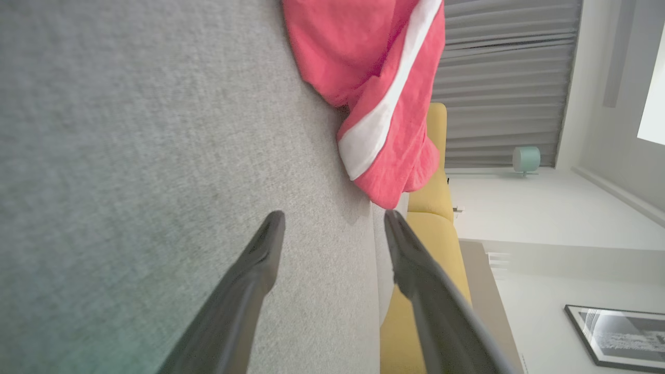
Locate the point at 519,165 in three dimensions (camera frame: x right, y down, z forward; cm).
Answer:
(214.0, -37.8, 285.0)

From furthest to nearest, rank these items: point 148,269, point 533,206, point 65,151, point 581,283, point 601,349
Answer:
point 533,206, point 581,283, point 601,349, point 148,269, point 65,151

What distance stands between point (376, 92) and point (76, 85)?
14.6 cm

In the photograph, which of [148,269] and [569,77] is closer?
[148,269]

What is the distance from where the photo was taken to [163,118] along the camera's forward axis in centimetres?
8.4

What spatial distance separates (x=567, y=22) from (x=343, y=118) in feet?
12.831

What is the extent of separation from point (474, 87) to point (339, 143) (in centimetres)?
363.0

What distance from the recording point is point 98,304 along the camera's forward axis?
0.071 m

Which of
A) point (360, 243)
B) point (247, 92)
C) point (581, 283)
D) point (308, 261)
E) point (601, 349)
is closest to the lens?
point (247, 92)

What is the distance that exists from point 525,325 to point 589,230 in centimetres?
102.2

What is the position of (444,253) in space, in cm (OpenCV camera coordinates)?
(57.3, 28.1, 129.5)

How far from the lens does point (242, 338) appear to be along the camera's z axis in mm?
64

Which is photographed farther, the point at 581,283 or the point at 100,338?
the point at 581,283

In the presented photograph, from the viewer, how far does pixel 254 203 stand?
0.126m

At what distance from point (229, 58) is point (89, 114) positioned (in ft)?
0.199

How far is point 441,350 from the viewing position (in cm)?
6.0

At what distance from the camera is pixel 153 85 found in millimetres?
81

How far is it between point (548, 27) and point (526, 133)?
3.831 feet

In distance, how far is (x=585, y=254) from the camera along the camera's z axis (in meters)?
1.668

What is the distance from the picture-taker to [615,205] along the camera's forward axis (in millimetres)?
2097

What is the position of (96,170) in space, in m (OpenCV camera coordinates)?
(-0.066, -0.008, 0.069)

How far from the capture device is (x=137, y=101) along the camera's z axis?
0.077 metres

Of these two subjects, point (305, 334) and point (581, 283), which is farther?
point (581, 283)
